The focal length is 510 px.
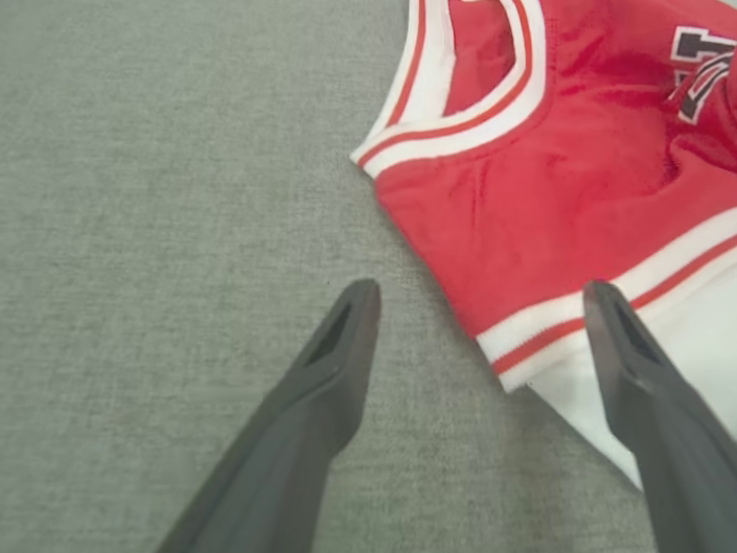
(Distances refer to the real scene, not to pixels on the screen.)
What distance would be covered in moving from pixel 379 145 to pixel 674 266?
0.098 m

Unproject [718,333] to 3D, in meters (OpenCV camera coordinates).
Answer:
(0.089, 0.015, 0.115)

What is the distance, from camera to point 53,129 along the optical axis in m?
0.185

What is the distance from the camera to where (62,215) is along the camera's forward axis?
0.160 meters

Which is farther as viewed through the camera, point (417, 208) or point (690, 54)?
point (690, 54)

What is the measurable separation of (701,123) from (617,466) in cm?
12.6

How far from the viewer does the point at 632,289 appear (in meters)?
0.128

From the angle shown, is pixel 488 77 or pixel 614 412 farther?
pixel 488 77

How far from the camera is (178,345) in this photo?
13.4cm

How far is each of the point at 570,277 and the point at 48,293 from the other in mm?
136

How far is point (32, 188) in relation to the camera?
167mm

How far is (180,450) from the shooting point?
119 mm

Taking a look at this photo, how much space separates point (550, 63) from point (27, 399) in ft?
0.640

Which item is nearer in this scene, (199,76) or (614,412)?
(614,412)

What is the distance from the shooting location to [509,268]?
0.429 ft

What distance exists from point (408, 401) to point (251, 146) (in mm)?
104

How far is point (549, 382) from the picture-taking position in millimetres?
118

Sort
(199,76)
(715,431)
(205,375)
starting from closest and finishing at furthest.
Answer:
(715,431)
(205,375)
(199,76)

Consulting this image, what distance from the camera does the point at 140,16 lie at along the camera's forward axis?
0.243 meters

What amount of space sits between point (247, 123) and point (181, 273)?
6.7 cm

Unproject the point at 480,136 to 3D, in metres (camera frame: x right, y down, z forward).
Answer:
(0.038, -0.048, 0.167)

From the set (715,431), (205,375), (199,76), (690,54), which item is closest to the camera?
(715,431)

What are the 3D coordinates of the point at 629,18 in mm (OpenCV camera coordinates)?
(104, -104, 186)
